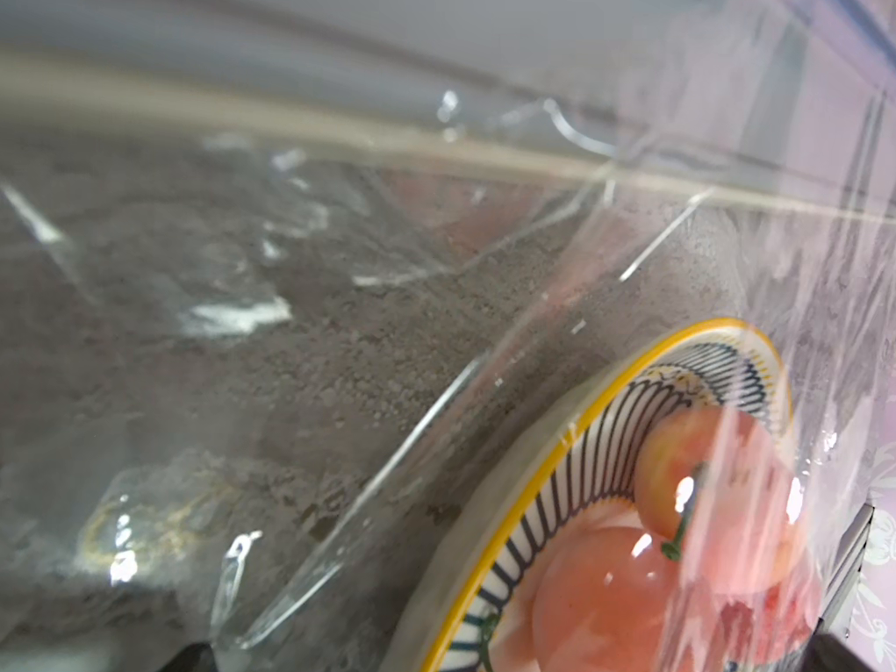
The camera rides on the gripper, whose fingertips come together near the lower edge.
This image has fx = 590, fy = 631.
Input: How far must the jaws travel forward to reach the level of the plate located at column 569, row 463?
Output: 5.1 cm.
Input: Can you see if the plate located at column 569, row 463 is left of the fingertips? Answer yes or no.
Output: No.
